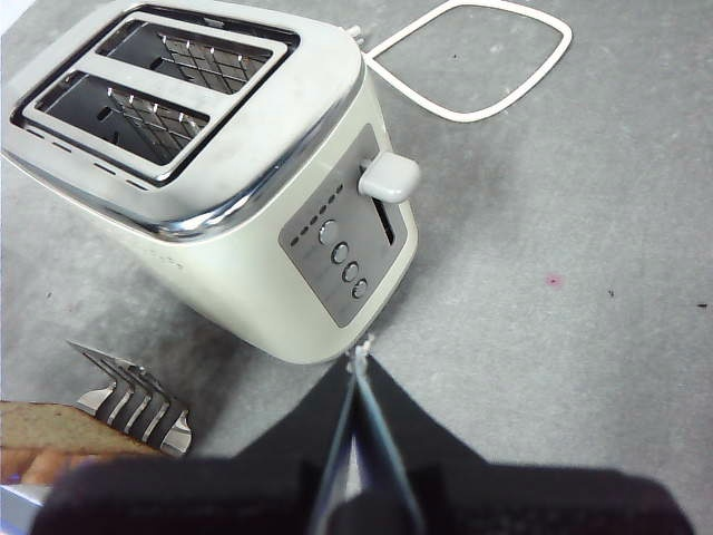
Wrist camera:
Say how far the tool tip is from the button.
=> 14.7 cm
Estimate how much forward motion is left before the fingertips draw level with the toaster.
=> 12.9 cm
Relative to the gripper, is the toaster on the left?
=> yes
